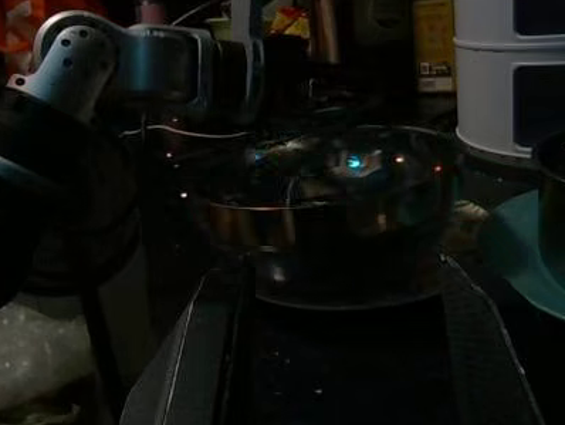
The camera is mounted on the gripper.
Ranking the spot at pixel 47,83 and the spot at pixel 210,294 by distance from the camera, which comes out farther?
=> The spot at pixel 47,83
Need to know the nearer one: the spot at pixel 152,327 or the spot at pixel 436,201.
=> The spot at pixel 436,201
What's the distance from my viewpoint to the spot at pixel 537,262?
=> 33.9 cm
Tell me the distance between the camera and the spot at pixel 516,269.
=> 33.5 cm
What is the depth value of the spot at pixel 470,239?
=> 37.5 cm
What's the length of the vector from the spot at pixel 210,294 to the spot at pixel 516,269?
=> 28.9 cm
